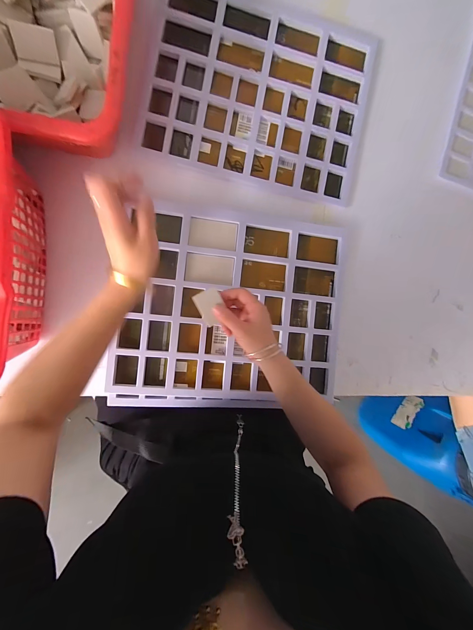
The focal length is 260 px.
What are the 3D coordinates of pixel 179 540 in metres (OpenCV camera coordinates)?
(-0.079, 0.312, 0.358)

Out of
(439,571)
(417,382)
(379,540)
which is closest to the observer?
(439,571)

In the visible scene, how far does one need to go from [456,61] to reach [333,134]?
0.33 m

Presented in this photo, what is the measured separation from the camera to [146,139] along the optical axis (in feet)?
1.55

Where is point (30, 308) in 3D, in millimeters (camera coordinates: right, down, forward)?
(-322, -11, 405)

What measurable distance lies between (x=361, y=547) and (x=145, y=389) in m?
0.39

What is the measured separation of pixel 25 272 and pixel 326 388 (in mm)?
548

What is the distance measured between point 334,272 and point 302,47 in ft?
1.49

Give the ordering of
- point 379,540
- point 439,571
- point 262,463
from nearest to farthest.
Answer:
point 439,571
point 379,540
point 262,463

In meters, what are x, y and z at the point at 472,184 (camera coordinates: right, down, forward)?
(0.530, -0.293, 0.582)

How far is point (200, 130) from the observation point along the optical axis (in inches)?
19.14

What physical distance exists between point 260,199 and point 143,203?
28.3cm

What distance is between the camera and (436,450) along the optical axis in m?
0.89

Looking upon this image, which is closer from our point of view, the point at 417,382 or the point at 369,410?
the point at 417,382

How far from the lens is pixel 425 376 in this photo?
1.848ft

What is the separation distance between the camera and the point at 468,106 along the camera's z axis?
554 mm

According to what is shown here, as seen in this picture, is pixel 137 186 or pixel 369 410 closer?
pixel 137 186

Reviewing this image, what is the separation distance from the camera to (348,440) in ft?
1.17

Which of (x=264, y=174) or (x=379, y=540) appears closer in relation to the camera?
(x=379, y=540)

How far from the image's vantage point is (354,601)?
307 millimetres

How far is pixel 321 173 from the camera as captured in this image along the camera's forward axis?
523 millimetres

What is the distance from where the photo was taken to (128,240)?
291 mm

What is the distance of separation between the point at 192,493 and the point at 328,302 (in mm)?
406
